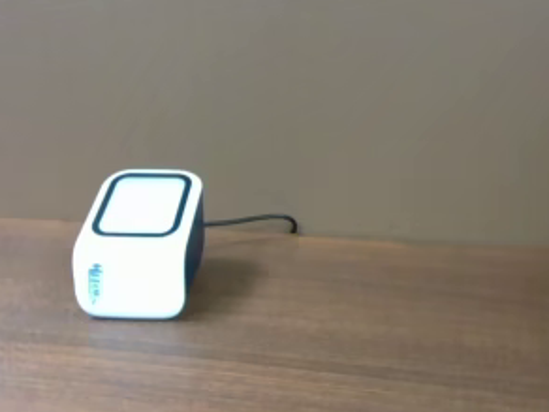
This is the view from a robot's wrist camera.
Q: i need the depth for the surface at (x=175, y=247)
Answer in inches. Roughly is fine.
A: ~19 inches.
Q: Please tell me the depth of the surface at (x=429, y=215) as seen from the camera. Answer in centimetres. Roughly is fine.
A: ~62 centimetres.
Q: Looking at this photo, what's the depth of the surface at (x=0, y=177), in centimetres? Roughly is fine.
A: ~71 centimetres.
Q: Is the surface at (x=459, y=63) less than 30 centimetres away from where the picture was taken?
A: No.
